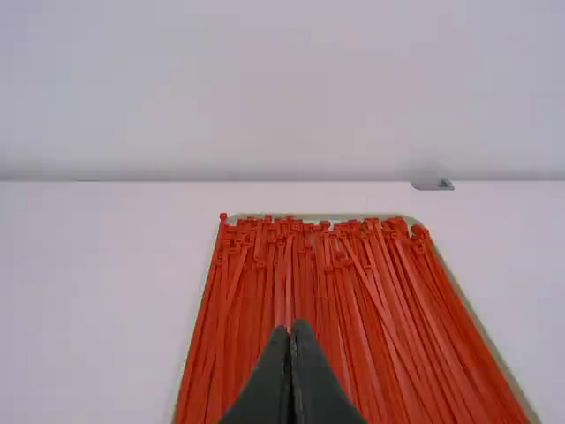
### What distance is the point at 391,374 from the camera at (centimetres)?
Approx. 27.4 cm.

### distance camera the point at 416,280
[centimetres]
Approx. 36.0 cm.

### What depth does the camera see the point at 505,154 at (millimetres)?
Approx. 584 mm.

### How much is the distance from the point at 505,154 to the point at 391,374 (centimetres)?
Approx. 48.2 cm.

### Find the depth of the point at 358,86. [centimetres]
Approx. 51.8 cm.

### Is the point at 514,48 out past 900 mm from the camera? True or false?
False.

